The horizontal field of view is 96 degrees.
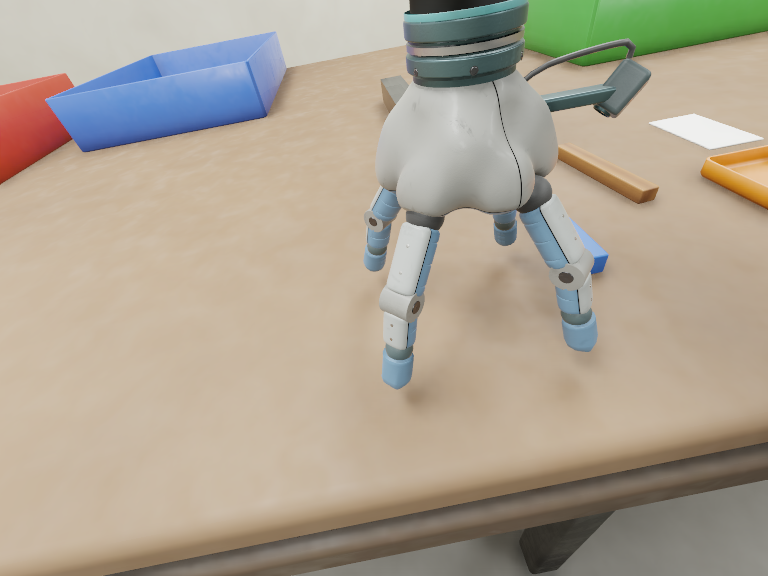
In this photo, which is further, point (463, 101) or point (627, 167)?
point (627, 167)

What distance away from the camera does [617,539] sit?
82.2cm

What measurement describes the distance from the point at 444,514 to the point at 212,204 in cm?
54.6

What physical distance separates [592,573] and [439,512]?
2.752 feet

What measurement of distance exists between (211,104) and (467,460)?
1007mm

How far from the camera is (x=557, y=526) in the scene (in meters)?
0.565

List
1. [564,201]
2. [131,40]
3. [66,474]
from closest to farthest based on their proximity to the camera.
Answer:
[66,474]
[564,201]
[131,40]

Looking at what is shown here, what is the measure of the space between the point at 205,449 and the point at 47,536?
10.3cm

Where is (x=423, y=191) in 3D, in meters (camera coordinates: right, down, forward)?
(0.021, -0.051, 0.184)

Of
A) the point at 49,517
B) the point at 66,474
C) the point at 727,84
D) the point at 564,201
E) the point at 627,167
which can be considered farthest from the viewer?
the point at 727,84

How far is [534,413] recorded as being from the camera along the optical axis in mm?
242

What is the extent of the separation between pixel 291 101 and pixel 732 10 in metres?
1.108

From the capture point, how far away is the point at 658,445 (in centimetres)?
22.3

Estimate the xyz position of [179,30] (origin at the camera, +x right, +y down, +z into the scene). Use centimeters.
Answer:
(-120.3, -151.4, 204.6)

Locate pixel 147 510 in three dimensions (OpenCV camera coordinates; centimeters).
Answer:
(-15.7, 14.8, 23.1)

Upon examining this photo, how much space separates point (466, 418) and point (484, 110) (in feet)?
0.640

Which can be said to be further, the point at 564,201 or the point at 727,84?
the point at 727,84

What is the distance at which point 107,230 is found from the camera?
555 mm

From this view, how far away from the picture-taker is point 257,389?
0.951ft

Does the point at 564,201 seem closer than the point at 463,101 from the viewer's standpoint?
No

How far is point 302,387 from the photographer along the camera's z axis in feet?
0.935

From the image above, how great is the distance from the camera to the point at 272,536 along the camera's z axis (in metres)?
0.231

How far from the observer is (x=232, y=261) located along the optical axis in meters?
0.438
